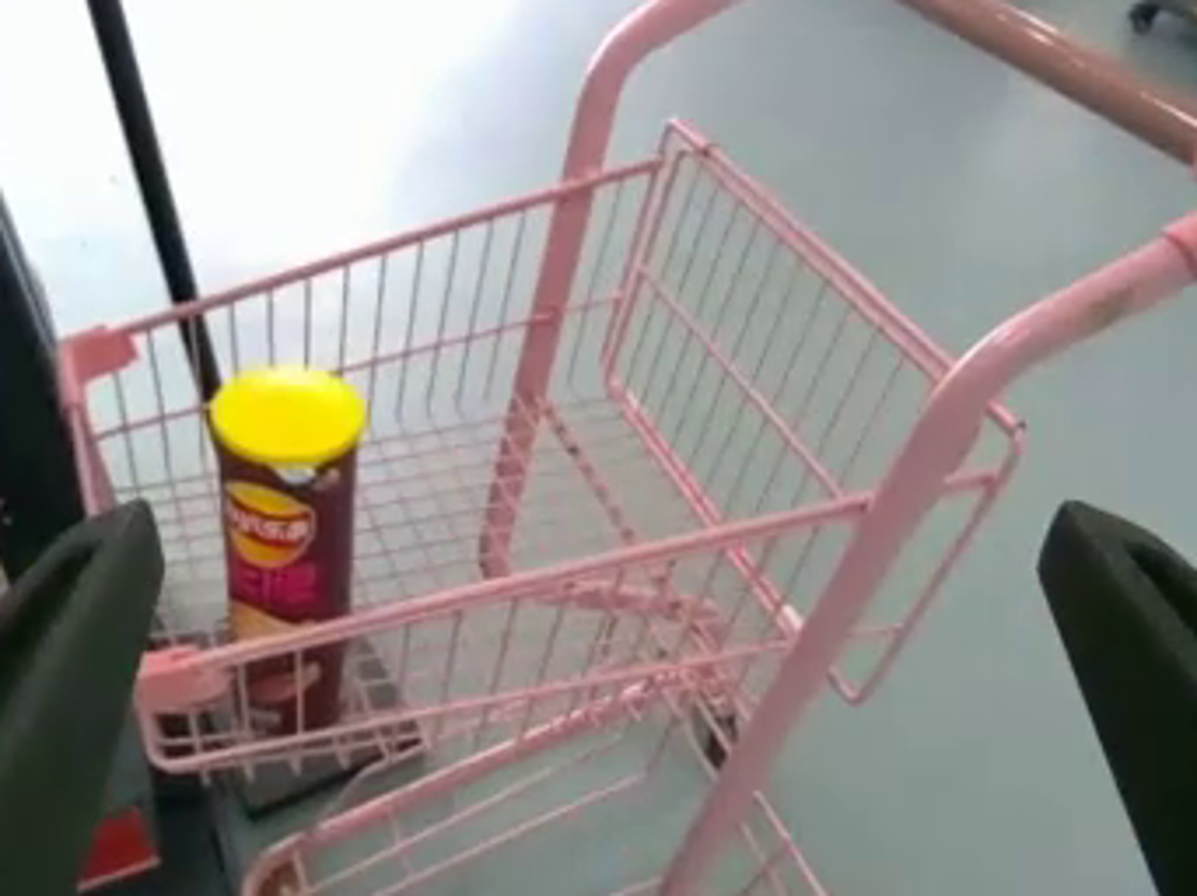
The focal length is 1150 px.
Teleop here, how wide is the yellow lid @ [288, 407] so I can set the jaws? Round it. ~7 cm
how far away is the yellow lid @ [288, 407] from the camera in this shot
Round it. ~53 cm
